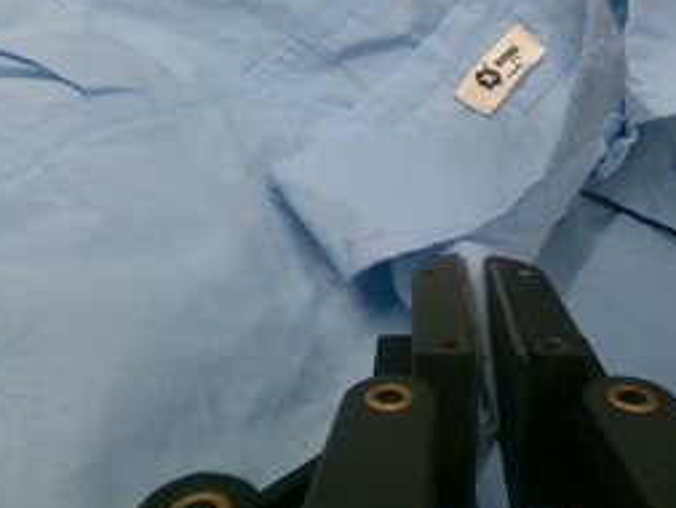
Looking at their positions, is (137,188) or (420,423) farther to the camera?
(137,188)

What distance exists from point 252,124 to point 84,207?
46 millimetres

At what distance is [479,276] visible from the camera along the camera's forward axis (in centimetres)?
10.5

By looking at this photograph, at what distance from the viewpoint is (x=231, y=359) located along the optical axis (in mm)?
125

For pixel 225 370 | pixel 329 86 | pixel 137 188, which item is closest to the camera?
pixel 225 370

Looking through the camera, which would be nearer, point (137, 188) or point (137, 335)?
point (137, 335)

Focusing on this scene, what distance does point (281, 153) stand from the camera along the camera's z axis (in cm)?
15.2

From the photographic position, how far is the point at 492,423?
0.082 meters

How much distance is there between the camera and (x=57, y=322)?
129 millimetres

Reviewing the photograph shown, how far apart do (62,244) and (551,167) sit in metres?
0.109

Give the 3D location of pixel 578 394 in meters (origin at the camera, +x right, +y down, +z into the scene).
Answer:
(0.030, 0.018, 0.069)

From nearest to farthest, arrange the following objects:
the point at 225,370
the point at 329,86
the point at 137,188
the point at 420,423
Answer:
the point at 420,423
the point at 225,370
the point at 137,188
the point at 329,86

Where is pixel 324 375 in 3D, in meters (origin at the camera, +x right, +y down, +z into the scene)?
(-0.002, 0.025, 0.119)

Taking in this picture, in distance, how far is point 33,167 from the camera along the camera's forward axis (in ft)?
0.480

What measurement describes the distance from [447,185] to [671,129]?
0.095 metres

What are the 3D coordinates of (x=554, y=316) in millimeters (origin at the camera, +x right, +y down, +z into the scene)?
(30, 9, 77)

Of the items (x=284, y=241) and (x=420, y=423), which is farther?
(x=284, y=241)

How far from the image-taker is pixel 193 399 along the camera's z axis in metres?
0.120

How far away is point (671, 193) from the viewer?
158mm

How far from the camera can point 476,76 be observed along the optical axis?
16.3 cm

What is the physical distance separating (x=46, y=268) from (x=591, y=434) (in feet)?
0.389

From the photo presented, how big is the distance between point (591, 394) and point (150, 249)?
0.103 m

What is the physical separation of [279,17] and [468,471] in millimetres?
146
